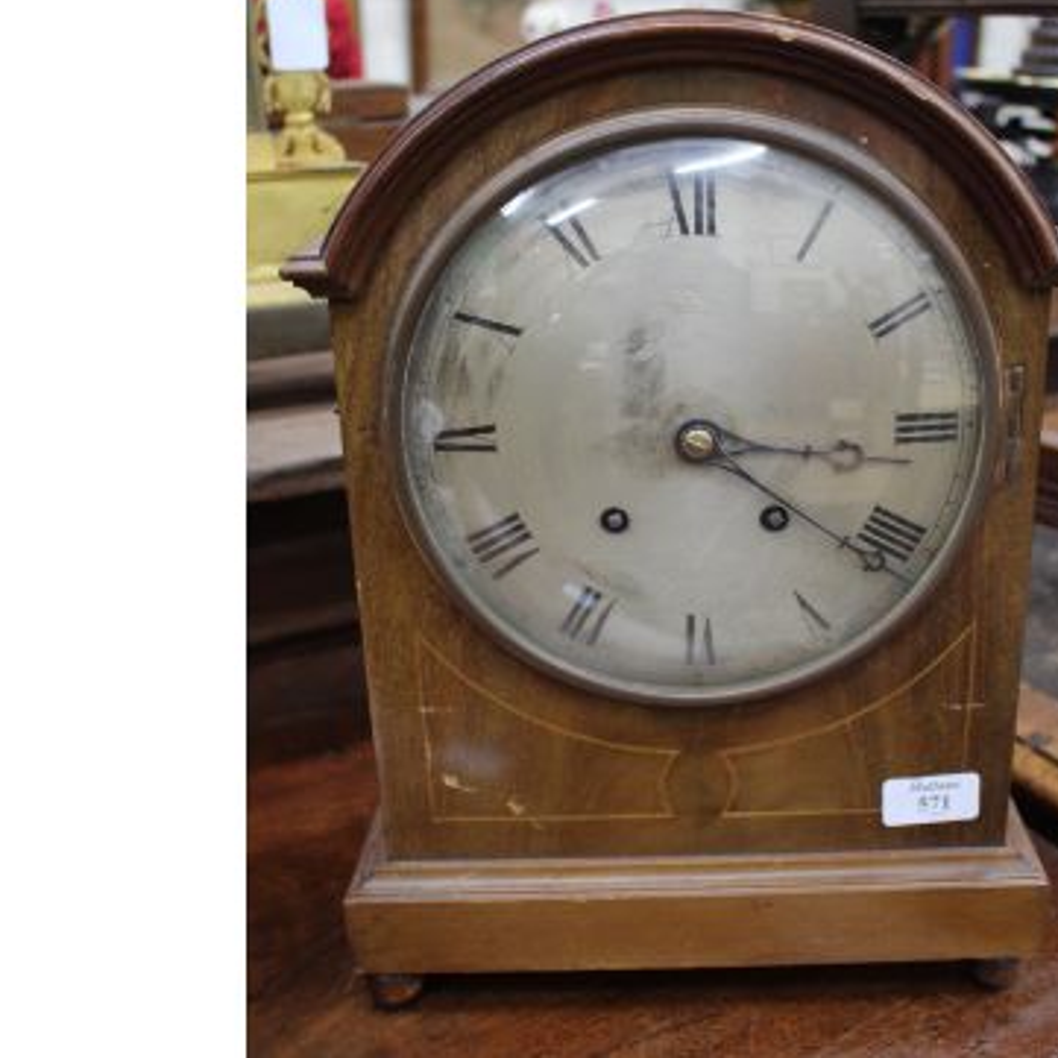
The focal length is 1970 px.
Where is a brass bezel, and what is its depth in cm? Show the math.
Position in the image: (637, 136)
Endpoints: (397, 499), (959, 253)
Apparent size = √((959 − 397)² + (499 − 253)²) = 613 px
Physical size ≈ 20.9 cm
Depth = focal length × physical size ÷ apparent size = 1970 × 20.9 ÷ 613 = 67.2 cm
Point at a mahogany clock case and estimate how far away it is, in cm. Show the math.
Position in the image: (737, 769)
Endpoints: (684, 962), (693, 13)
Apparent size = √((693 − 684)² + (962 − 13)²) = 949 px
Physical size ≈ 35.5 cm
Depth = focal length × physical size ÷ apparent size = 1970 × 35.5 ÷ 949 = 73.7 cm
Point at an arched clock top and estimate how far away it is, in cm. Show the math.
Position in the image: (681, 54)
Endpoints: (382, 153), (980, 124)
Apparent size = √((980 − 382)² + (153 − 124)²) = 599 px
Physical size ≈ 20.2 cm
Depth = focal length × physical size ÷ apparent size = 1970 × 20.2 ÷ 599 = 66.4 cm
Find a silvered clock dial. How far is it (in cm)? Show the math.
Position in the image: (696, 405)
Endpoints: (402, 499), (983, 312)
Apparent size = √((983 − 402)² + (499 − 312)²) = 610 px
Physical size ≈ 21.5 cm
Depth = focal length × physical size ÷ apparent size = 1970 × 21.5 ÷ 610 = 69.4 cm
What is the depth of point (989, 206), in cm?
68.3
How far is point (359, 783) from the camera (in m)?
0.94
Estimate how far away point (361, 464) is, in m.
0.70
